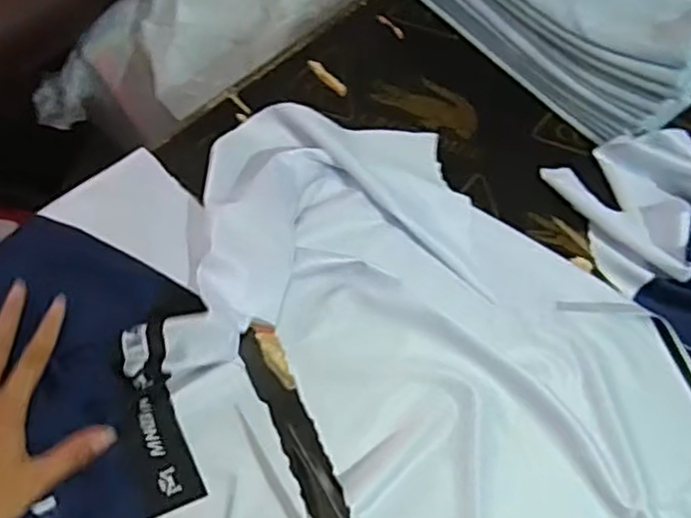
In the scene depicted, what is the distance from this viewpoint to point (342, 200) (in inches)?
25.13

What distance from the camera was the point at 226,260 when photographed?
0.576 meters

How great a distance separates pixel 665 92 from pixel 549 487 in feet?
1.138

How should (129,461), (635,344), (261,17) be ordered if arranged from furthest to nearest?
(261,17) > (635,344) > (129,461)

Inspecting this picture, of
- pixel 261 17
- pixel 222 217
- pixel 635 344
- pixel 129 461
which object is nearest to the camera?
pixel 129 461

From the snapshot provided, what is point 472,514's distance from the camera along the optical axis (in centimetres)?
57.4

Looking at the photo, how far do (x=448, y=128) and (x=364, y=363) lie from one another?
261 mm

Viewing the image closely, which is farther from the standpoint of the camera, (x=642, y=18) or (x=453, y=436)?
(x=642, y=18)

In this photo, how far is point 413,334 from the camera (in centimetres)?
60.8

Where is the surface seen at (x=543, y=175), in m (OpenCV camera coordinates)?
(0.189, -0.085, 0.712)

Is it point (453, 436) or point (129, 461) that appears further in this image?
point (453, 436)

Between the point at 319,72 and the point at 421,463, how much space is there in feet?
1.242

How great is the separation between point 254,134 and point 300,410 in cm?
25.5

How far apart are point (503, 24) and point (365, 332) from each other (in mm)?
353

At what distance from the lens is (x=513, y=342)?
2.059 ft

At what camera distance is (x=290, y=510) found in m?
0.542

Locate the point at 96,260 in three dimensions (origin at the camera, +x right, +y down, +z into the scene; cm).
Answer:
(-21.1, 0.2, 55.9)

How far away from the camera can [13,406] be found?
1.636 ft

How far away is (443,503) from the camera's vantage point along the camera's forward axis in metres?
0.573

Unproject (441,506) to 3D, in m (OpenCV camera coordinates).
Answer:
(0.068, 0.186, 0.572)

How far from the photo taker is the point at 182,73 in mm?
771
